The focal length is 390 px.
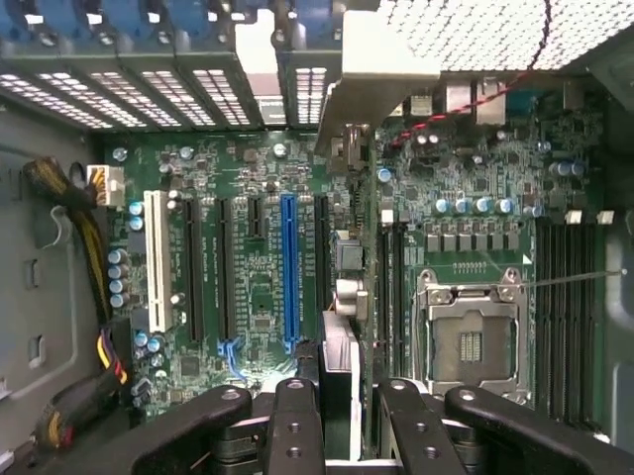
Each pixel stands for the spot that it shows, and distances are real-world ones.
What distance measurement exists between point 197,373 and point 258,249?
8.9 centimetres

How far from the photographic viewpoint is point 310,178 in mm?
247

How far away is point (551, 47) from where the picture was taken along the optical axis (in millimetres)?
181

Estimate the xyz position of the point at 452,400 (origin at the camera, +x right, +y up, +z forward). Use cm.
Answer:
(3.5, -4.1, 10.1)

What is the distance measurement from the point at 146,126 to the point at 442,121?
17.6cm

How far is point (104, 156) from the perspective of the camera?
0.24m

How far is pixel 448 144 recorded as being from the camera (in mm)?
248

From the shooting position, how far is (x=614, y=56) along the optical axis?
0.18 metres

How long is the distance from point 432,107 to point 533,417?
0.626ft

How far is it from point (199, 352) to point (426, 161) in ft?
0.61

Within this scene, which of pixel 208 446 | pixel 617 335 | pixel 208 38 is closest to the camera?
pixel 208 446

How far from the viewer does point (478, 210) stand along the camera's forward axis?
0.24 meters

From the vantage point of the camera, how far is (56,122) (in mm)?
206

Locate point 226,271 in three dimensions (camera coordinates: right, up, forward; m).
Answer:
(-0.056, -0.018, 0.245)

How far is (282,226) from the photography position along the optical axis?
241 millimetres

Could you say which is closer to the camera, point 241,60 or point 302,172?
point 241,60

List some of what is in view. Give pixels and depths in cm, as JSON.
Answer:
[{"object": "gpu", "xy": [341, 340], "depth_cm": 12.7}]
